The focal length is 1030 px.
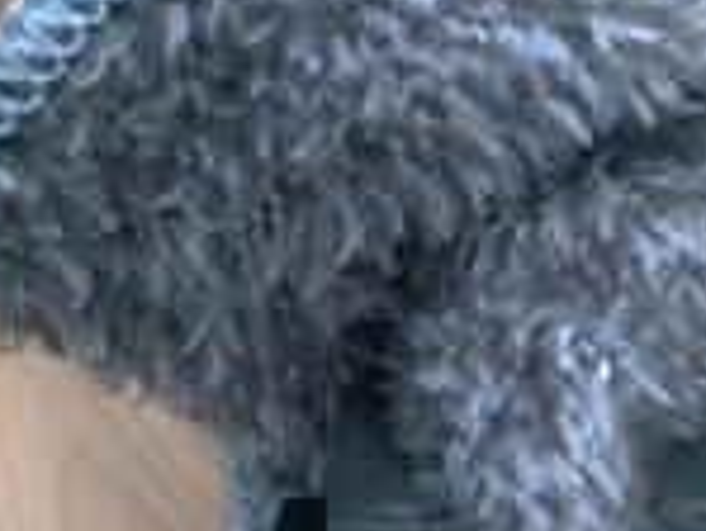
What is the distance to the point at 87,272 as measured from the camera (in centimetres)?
9.9

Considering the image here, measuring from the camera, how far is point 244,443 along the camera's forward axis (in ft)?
0.375

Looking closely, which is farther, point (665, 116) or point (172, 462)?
point (172, 462)

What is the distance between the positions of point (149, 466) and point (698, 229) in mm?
111

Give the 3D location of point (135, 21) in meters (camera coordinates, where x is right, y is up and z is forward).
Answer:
(-0.019, 0.021, 0.095)

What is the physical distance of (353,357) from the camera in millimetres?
98

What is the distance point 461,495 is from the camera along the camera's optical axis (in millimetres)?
77

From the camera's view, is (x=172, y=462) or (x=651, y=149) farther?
(x=172, y=462)

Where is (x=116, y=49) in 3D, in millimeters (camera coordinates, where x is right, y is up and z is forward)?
(-21, 19, 95)

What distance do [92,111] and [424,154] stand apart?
0.030 meters

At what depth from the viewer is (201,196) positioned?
9.6cm

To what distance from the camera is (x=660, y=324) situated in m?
0.084

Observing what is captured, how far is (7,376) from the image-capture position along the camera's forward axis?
0.183 metres

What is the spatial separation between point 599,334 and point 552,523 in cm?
1.7

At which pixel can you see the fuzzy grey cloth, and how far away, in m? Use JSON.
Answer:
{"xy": [414, 220], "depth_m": 0.093}

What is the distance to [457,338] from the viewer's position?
3.39 inches
